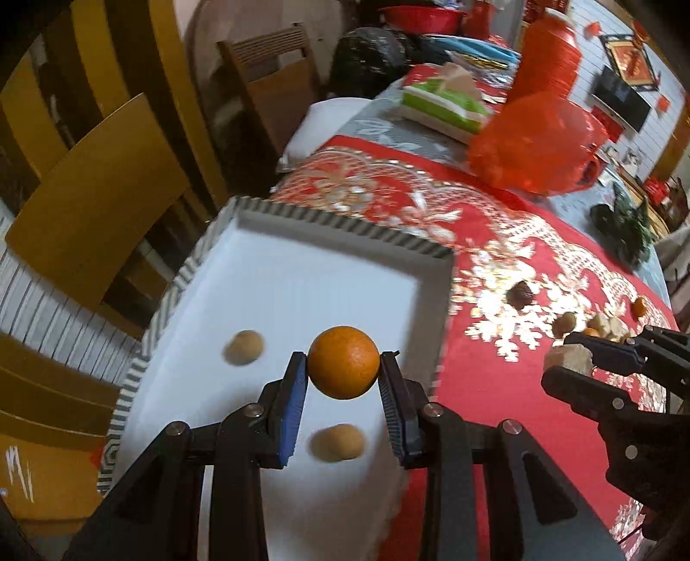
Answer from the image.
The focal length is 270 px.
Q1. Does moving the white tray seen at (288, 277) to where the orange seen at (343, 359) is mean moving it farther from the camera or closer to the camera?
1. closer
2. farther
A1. 1

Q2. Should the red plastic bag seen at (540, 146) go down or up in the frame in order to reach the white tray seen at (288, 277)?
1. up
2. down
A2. 2

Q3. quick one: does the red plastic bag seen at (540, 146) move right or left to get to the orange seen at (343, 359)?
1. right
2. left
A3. 2

